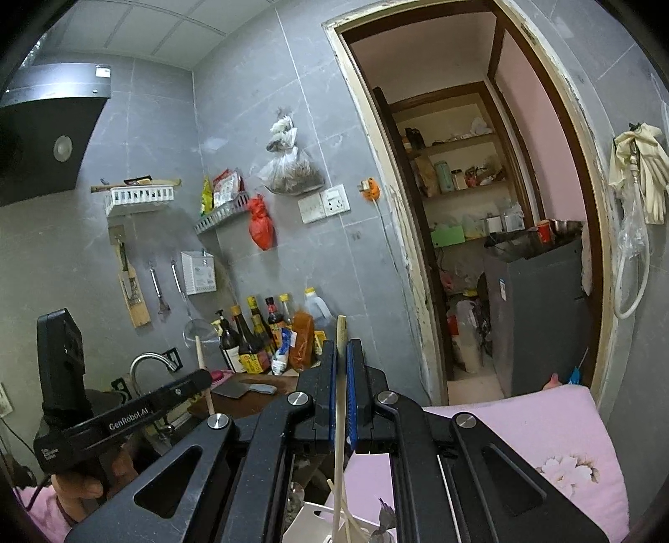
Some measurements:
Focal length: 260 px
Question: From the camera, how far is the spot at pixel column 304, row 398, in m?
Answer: 0.078 metres from the camera.

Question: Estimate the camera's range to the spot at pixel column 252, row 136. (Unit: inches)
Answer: That's 33.5 inches.

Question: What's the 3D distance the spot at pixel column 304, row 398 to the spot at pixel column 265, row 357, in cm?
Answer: Just about 85.7 centimetres.

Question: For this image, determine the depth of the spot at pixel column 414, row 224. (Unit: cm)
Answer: Roughly 77.4 centimetres.

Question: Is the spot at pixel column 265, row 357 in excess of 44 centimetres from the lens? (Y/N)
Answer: Y

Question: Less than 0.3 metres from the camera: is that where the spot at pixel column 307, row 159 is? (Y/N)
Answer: N

